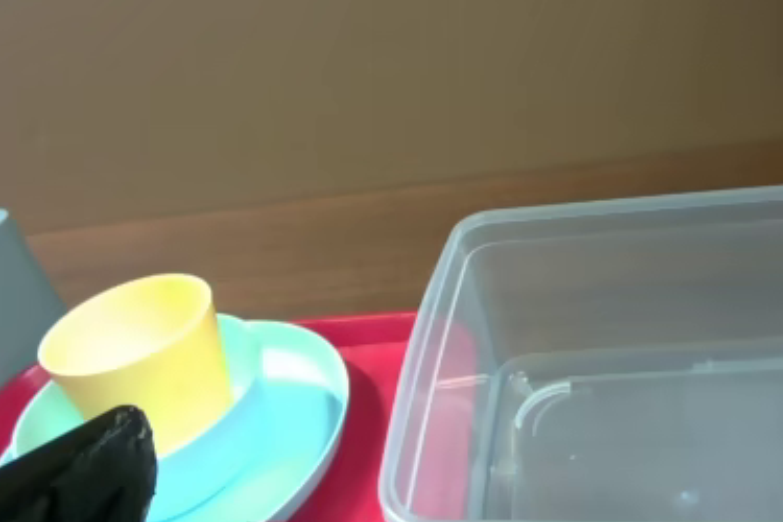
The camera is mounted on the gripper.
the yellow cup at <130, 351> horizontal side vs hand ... left
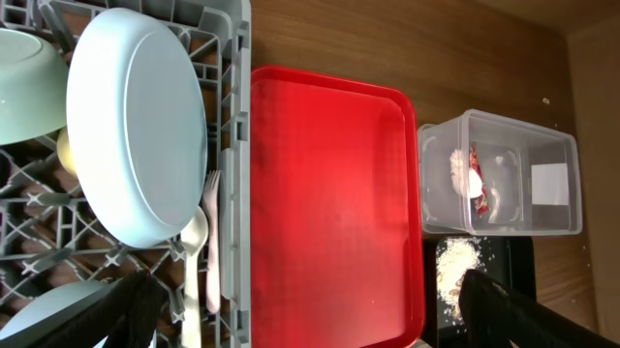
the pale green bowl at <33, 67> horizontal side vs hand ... left
